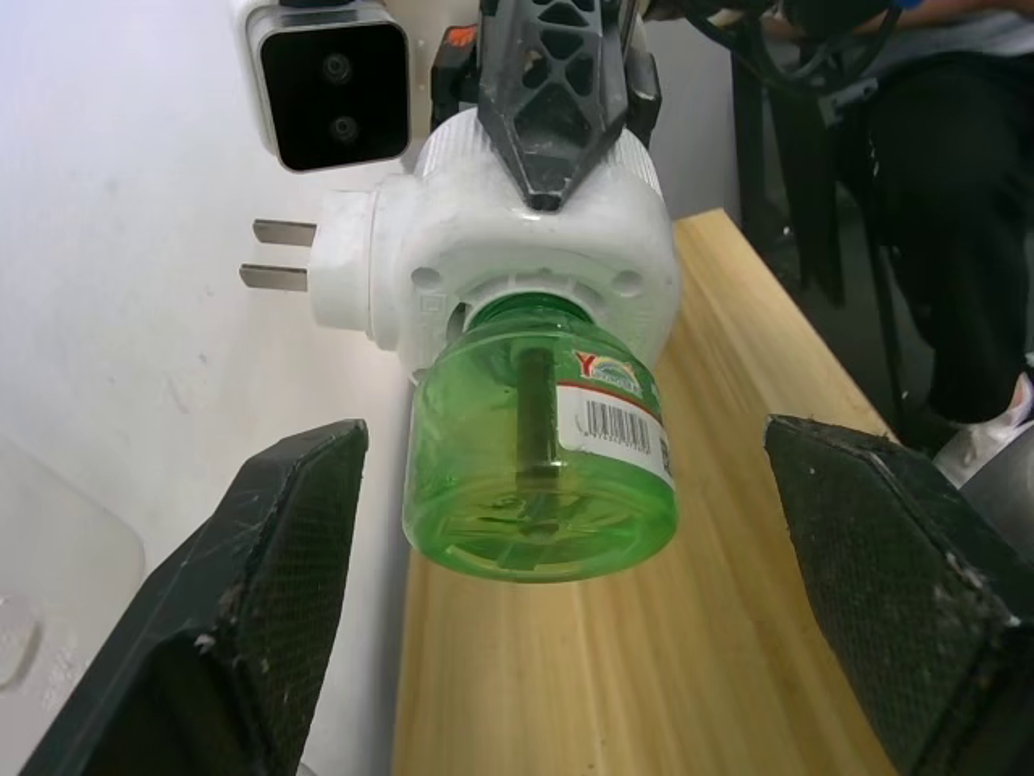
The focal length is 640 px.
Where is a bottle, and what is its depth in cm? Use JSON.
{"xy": [540, 472], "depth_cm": 9.1}
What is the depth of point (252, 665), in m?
0.060
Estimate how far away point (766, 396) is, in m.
0.416
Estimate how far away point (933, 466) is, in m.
0.075
